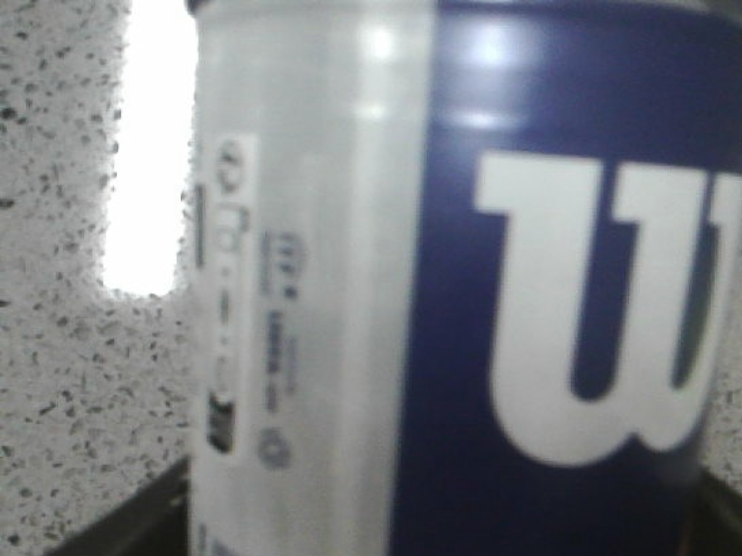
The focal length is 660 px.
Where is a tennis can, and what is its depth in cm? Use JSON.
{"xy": [464, 339], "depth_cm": 6.6}
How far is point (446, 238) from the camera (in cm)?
6.4
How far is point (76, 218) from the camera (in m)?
0.134
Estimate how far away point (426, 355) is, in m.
0.066
